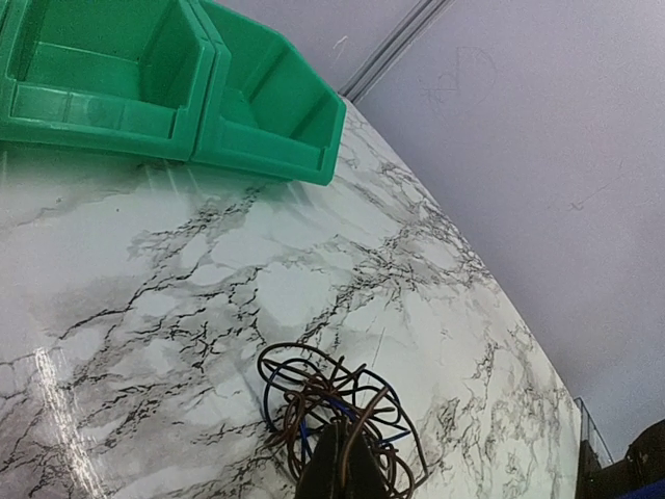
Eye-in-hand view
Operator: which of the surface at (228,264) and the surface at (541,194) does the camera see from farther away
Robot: The surface at (541,194)
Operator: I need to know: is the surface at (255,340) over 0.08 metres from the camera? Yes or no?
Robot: Yes
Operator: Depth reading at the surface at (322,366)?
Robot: 0.190 metres
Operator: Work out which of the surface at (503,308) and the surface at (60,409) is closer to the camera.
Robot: The surface at (60,409)
